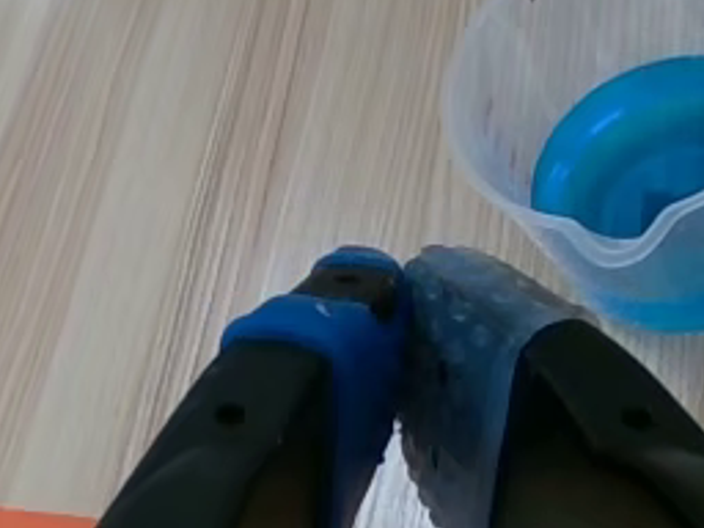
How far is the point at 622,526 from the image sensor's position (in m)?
0.084

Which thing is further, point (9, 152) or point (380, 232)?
point (9, 152)

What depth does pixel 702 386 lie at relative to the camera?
31.0cm

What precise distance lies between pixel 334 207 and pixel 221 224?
0.050 metres

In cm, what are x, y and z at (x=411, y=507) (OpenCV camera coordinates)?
(1.8, 7.5, 33.0)

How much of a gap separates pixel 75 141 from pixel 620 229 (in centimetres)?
26.6

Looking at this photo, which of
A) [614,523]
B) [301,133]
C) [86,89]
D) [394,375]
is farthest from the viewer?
[86,89]

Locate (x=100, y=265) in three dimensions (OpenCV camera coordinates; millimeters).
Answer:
(-104, 1, 444)

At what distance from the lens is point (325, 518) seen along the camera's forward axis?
10.5cm

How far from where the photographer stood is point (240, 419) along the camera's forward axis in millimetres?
90

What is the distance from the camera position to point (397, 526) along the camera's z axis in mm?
329

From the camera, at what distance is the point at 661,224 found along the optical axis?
241mm

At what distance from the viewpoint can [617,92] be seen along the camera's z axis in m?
0.329

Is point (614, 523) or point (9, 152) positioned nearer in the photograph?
point (614, 523)

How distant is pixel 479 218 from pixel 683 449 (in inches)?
11.32

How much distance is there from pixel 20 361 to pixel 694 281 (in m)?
0.276

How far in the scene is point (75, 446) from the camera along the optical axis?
0.402 meters

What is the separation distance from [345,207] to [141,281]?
9.0 centimetres

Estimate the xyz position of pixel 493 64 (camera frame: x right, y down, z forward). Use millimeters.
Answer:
(38, -54, 300)

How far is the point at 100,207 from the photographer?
0.461 meters

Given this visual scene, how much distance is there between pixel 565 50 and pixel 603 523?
246 millimetres

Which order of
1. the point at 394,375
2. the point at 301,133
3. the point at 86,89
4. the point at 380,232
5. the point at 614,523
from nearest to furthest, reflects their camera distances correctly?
the point at 614,523, the point at 394,375, the point at 380,232, the point at 301,133, the point at 86,89
